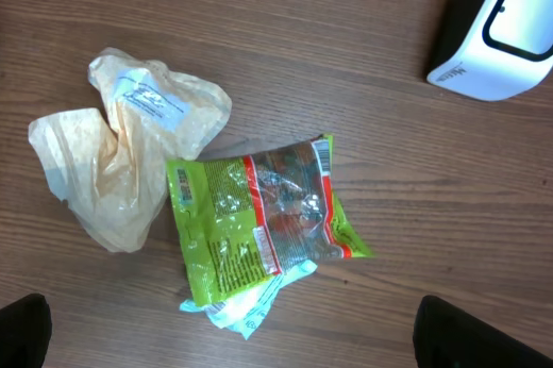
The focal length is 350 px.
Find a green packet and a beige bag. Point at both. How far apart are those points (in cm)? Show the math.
Green packet: at (261, 218), depth: about 34.1 cm
Beige bag: at (168, 107), depth: about 31.5 cm
Offset in the image plane: about 13.4 cm
Depth offset = 34.1 - 31.5 = 2.6 cm
Distance = sqrt(offset in the image plane^2 + depth offset^2) = sqrt(13.4^2 + 2.6^2) = 13.6 cm
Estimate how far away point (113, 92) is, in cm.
30.2
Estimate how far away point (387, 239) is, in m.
0.388
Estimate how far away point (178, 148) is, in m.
0.340
